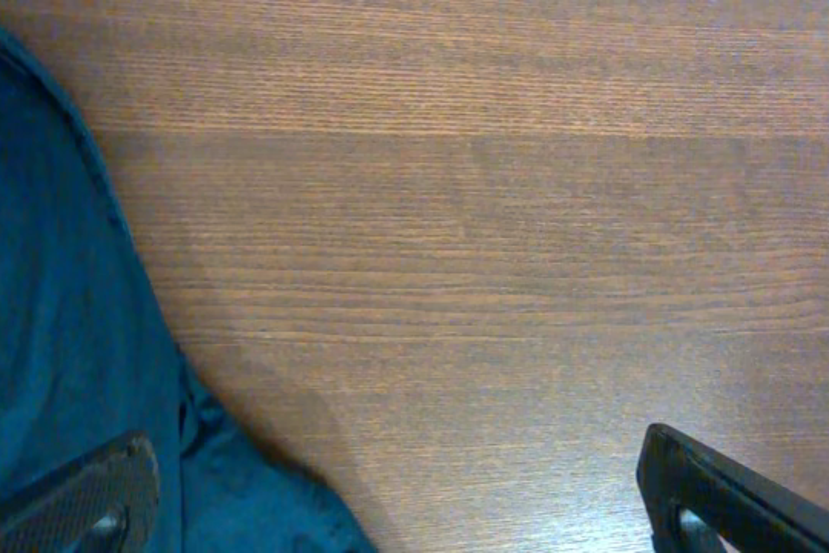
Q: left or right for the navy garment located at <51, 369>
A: left
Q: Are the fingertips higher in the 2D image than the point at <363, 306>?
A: no
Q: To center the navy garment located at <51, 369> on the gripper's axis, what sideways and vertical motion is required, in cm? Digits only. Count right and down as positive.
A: (-14.9, 5.6)
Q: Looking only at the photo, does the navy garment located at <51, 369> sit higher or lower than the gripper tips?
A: higher
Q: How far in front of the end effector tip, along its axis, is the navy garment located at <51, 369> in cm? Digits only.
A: 10.1
